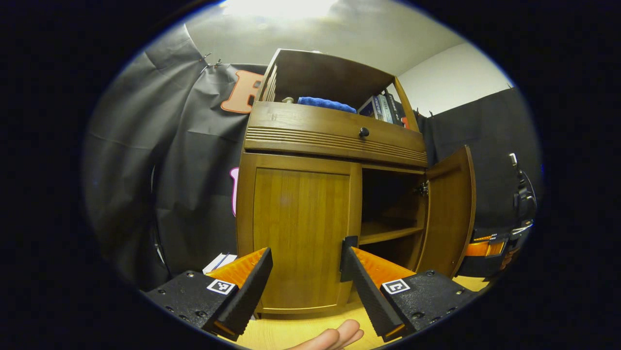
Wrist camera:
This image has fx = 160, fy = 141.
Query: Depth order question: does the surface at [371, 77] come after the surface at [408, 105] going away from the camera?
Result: Yes.
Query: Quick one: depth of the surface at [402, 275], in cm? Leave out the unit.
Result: 7.9
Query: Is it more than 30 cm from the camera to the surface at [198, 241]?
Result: Yes.
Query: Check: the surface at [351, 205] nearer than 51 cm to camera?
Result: Yes.
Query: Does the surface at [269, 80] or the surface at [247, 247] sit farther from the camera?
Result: surface at [269, 80]
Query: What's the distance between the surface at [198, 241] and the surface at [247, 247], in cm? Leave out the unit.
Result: 42.3
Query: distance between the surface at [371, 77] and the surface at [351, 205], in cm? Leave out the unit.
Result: 65.7
